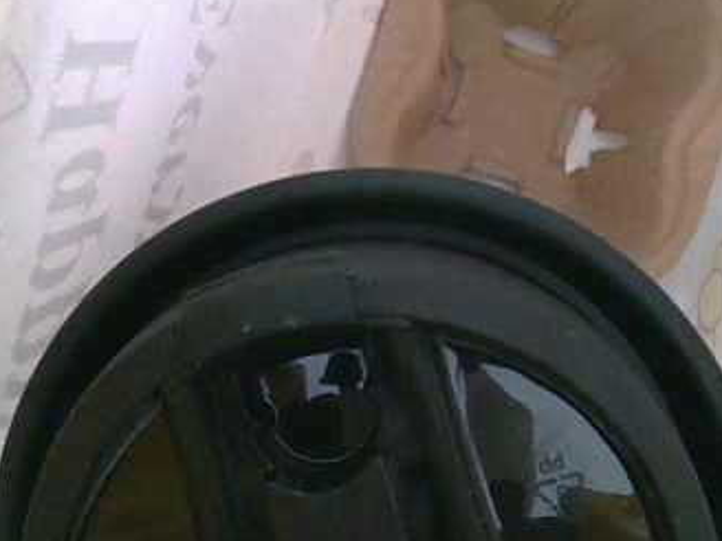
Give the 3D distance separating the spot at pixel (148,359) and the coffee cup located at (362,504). Somewhere around 0.023 m.
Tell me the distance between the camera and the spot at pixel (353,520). I'd estimate 0.076 m.
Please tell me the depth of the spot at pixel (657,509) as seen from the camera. The spot at pixel (657,509) sits about 0.074 m away.
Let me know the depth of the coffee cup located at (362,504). It's about 0.076 m away.
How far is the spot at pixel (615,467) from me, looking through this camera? Roughly 0.075 m.
